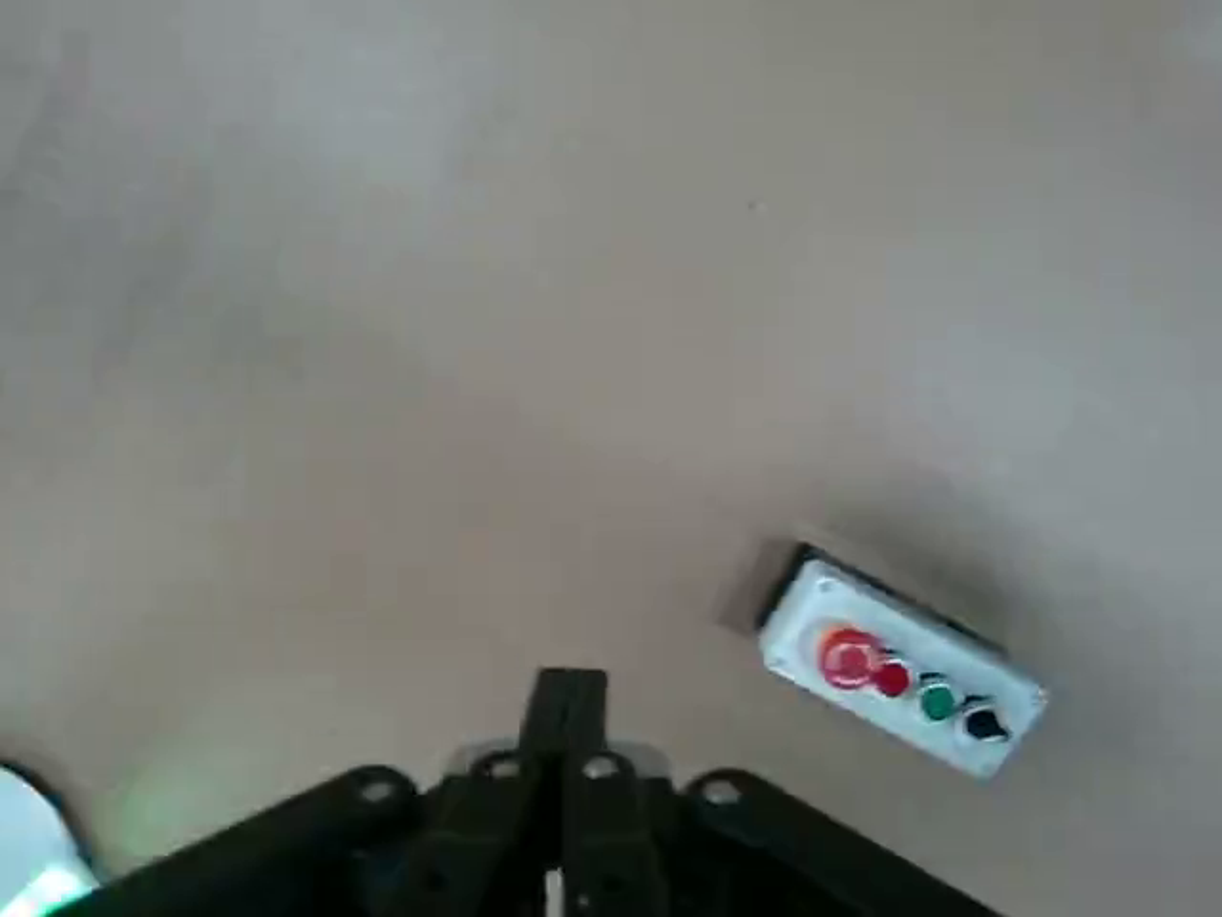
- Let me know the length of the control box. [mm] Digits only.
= 179
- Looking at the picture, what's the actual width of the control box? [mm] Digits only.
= 80
